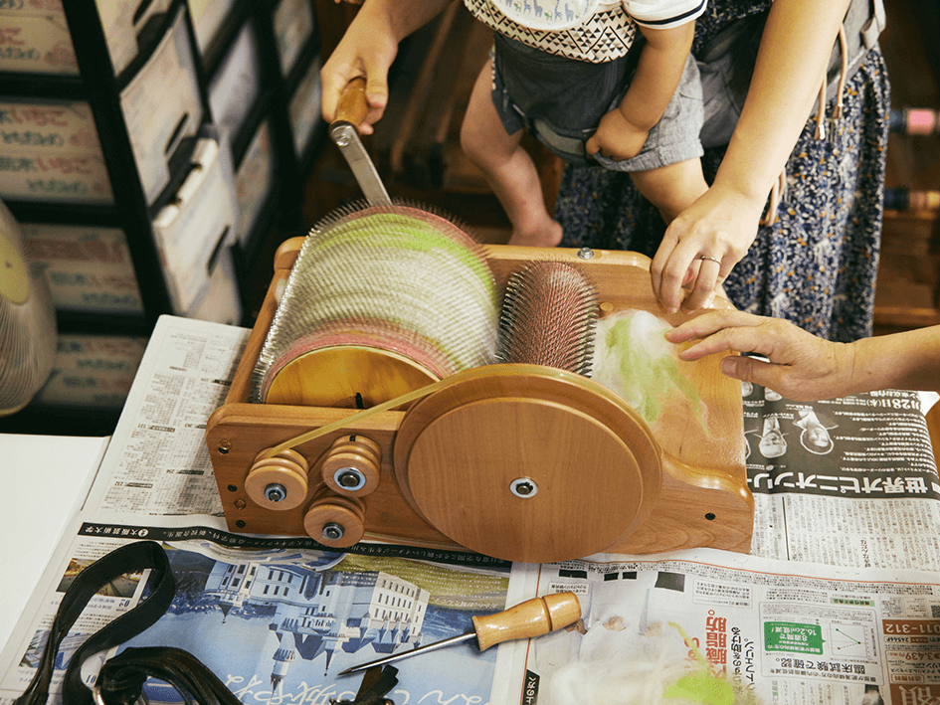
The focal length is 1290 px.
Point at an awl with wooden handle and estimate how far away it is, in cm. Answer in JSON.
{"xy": [503, 625], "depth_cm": 103.7}
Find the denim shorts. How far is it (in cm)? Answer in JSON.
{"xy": [584, 102], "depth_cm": 121.8}
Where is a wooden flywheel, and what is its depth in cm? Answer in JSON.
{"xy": [527, 463], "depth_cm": 101.1}
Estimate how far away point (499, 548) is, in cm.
107.8
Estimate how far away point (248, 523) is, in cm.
110.7
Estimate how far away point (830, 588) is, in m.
1.081
